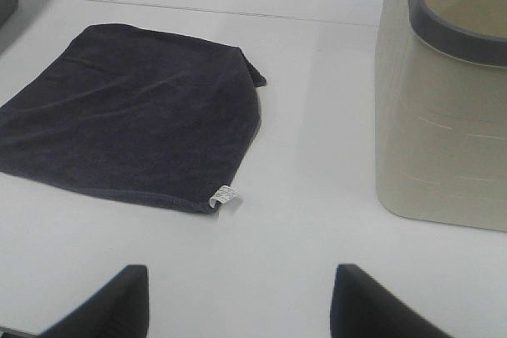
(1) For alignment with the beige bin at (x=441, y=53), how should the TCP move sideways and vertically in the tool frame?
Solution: 13.4 centimetres to the right, then 5.5 centimetres up
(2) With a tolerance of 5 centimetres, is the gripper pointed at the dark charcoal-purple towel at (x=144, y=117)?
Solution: nope
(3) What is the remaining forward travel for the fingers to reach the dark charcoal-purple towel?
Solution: 42.0 centimetres
